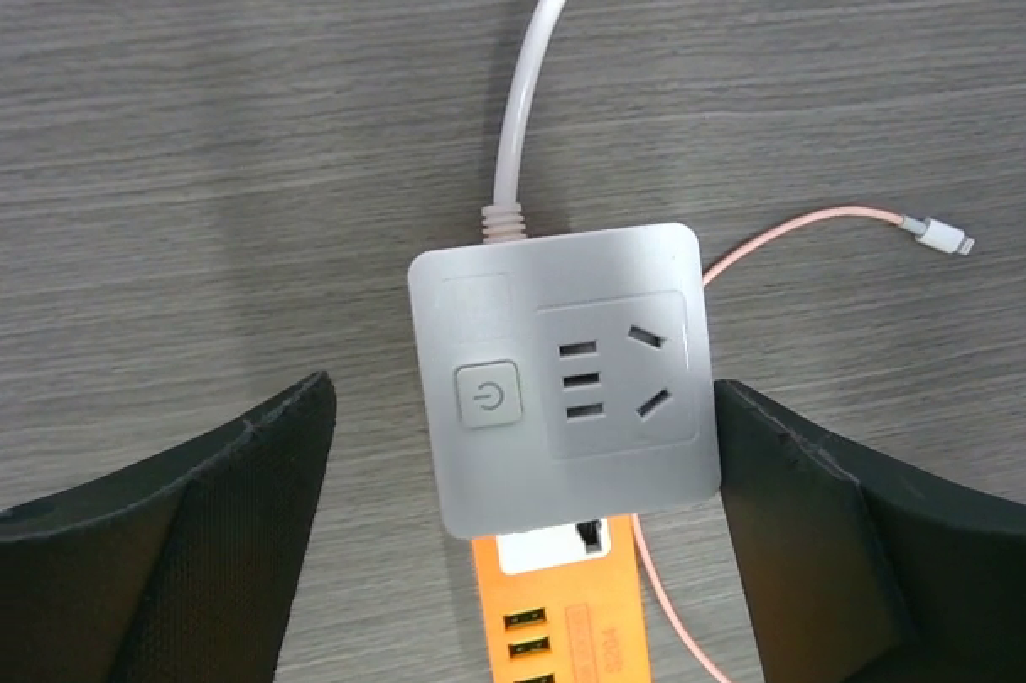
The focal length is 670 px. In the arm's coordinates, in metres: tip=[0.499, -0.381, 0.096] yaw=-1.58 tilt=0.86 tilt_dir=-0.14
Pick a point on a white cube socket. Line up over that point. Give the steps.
White cube socket: pixel (564, 344)
Going straight down, the gripper lands at: (526, 395)
Offset right in the picture ~ 0.005 m
Offset up in the picture ~ 0.013 m
Picture right, in the arm's axes = (cos(yaw), sin(yaw)) = (cos(-1.58), sin(-1.58)) = (-0.009, -1.000)
Picture up, in the arm's axes = (-sin(yaw), cos(yaw)) = (1.000, -0.009)
Move = offset right * picture right + offset up * picture up = 0.005 * (-0.009, -1.000) + 0.013 * (1.000, -0.009) = (0.013, -0.005) m
New position = tip + move = (0.499, -0.381) + (0.013, -0.005) = (0.512, -0.386) m
Distance to move = sqrt(0.013**2 + (-0.005)**2) = 0.014 m
Already lined up (within 0.02 m)? 0.014 < 0.02, so yes
